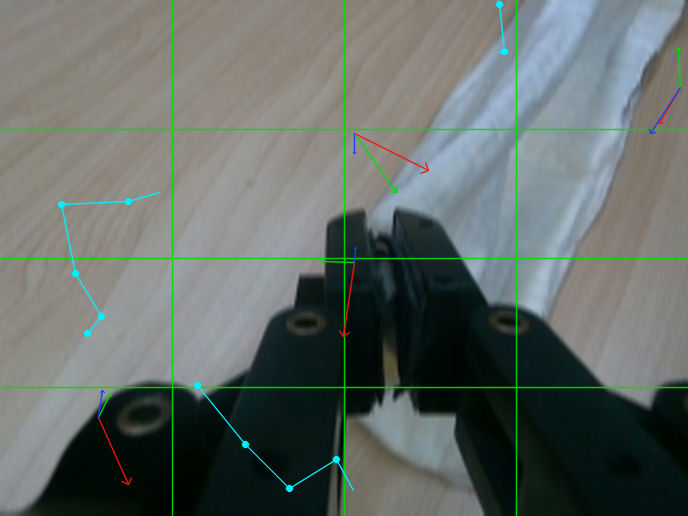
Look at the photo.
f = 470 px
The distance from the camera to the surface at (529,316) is 7.6 cm.
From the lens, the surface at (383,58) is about 24.5 cm away.
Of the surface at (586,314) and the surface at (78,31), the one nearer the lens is the surface at (586,314).
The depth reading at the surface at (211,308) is 17.3 cm.
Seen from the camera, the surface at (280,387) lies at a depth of 6.2 cm.
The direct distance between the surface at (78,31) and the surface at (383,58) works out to 17.1 cm.
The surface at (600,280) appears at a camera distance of 17.7 cm.
